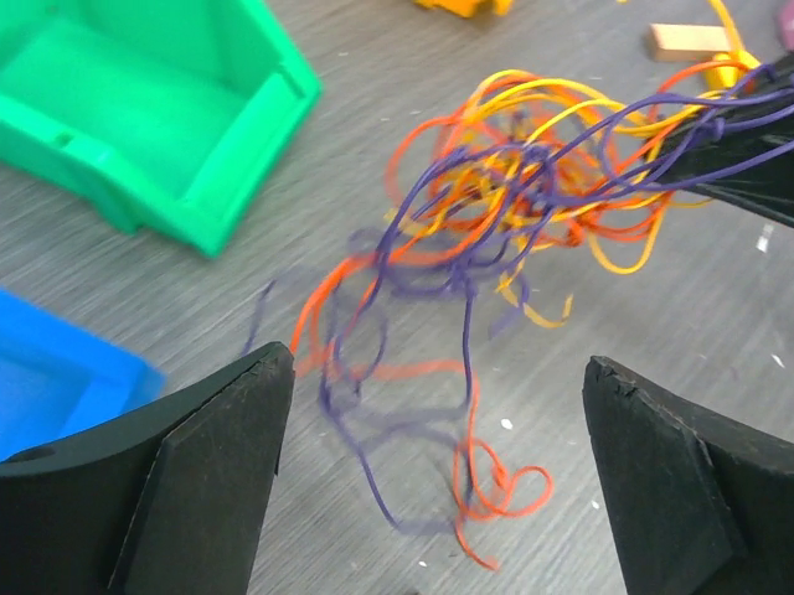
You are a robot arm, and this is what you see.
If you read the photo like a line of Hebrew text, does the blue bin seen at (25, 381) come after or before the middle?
after
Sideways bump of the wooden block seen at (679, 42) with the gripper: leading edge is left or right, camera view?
right
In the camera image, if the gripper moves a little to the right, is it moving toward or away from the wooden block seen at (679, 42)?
toward
